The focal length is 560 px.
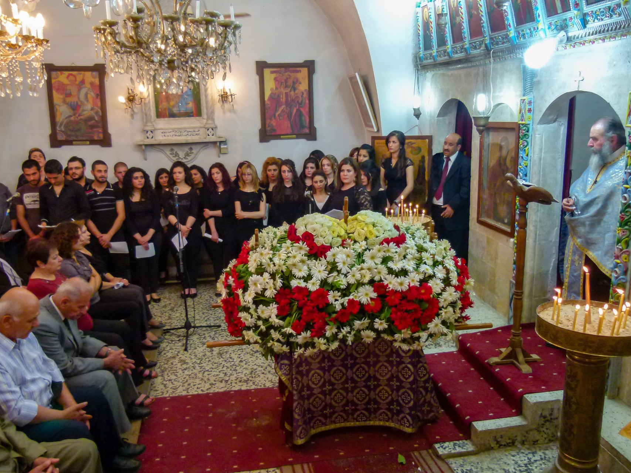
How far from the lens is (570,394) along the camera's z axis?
3.24 m

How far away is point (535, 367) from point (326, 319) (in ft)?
6.93

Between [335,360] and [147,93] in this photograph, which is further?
[147,93]

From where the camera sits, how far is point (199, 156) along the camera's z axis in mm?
9231

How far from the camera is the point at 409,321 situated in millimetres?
3454

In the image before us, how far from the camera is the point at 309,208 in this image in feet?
22.7

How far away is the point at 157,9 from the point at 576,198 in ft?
12.3

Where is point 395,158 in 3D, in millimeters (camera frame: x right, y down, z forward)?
(1070, -1044, 7504)

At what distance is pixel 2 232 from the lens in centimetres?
719

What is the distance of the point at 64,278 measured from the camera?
177 inches

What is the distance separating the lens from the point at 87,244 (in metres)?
6.83

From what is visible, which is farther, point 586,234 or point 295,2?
point 295,2

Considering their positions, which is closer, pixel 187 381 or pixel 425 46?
pixel 187 381

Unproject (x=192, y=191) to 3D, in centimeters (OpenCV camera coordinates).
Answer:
(-163, -59, 741)

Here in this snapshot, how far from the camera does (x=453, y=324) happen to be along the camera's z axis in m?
3.64

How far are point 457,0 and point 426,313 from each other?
4341 mm

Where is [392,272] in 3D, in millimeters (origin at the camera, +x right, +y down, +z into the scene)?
(487, 225, 3546)

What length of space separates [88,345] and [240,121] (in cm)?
585

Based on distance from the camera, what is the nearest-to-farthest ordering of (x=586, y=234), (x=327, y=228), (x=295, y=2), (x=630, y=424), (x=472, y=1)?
(x=630, y=424) → (x=327, y=228) → (x=586, y=234) → (x=472, y=1) → (x=295, y=2)

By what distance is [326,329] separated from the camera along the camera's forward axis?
3.42m

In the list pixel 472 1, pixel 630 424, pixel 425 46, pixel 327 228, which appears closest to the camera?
pixel 630 424

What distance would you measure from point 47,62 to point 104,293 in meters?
5.09

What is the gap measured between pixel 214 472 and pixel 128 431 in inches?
33.0
